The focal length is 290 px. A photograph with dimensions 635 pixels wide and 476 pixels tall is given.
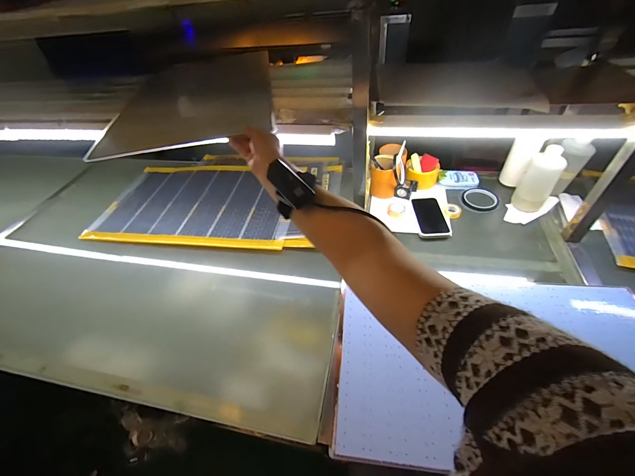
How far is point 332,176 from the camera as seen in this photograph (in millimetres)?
938

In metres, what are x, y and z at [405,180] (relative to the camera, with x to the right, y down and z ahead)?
(0.263, -0.171, 0.863)

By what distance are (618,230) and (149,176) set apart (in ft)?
4.618

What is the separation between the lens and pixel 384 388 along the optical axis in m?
0.509

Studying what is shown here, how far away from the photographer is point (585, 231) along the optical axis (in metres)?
0.687

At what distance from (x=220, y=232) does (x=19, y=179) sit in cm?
140.7

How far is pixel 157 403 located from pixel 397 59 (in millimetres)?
1576

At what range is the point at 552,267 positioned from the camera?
2.133 feet

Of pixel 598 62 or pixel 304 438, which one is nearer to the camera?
pixel 304 438

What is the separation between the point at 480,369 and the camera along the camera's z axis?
212 millimetres

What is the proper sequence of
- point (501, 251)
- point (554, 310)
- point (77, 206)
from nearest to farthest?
point (554, 310)
point (501, 251)
point (77, 206)

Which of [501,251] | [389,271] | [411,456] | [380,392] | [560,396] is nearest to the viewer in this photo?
[560,396]

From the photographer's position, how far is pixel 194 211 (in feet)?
2.886

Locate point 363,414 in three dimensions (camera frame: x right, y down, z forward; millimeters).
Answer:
(76, 293, 482)

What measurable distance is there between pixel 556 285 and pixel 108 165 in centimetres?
143.7

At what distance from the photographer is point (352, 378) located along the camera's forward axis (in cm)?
52.0

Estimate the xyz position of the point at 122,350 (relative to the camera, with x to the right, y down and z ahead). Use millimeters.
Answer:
(-441, 254, 654)

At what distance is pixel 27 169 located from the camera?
1.456 metres

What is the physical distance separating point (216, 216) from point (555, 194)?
96.7 cm

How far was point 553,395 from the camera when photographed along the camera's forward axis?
0.173 metres

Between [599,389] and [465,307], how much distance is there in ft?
0.306

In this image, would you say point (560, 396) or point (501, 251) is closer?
point (560, 396)

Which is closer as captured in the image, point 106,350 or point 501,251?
point 106,350
